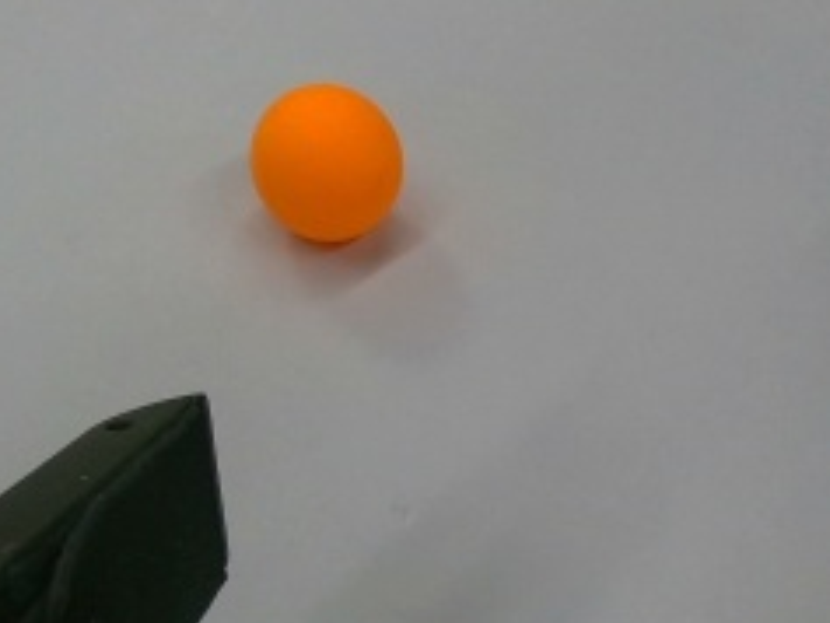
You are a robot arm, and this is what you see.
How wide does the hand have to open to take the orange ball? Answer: About 3.9 centimetres.
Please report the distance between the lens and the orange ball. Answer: About 19.0 centimetres.
